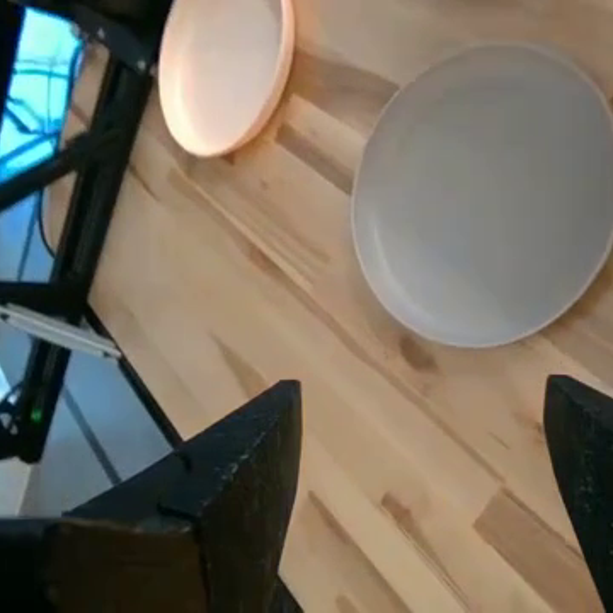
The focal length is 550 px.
(1) right of the claw: the grey plate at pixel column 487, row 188? True or false?
Solution: True.
(2) how far in front of the tool tip is the grey plate, along the approach
Solution: Approximately 26.6 centimeters.
(3) Up or down, and how much, to bring the fingers in line with the grey plate in the wrist camera picture?
Solution: Up by 0.3 centimeters.
